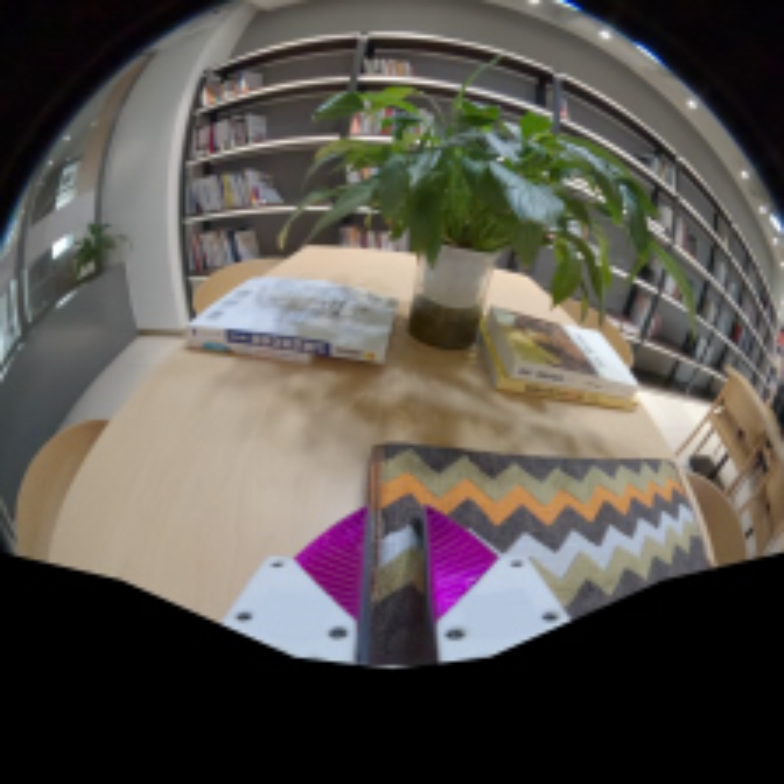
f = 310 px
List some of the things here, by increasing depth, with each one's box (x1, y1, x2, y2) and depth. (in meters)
1. yellow book: [480, 326, 637, 410]; 0.327 m
2. thick white book: [486, 308, 637, 399]; 0.338 m
3. thick white book: [186, 276, 399, 364]; 0.354 m
4. wooden chair: [192, 259, 280, 315]; 0.600 m
5. wooden chair: [560, 301, 634, 368]; 0.651 m

